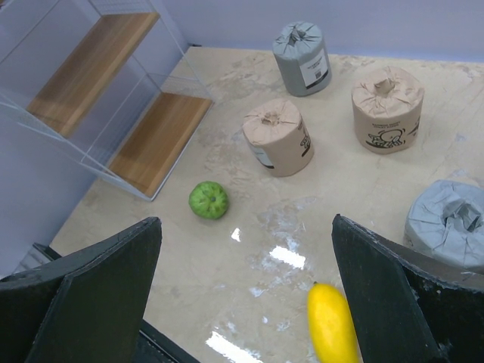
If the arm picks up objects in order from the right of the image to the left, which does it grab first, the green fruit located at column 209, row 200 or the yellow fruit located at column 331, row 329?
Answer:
The yellow fruit
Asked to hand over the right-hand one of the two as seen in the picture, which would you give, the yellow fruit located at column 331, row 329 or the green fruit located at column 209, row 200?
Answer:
The yellow fruit
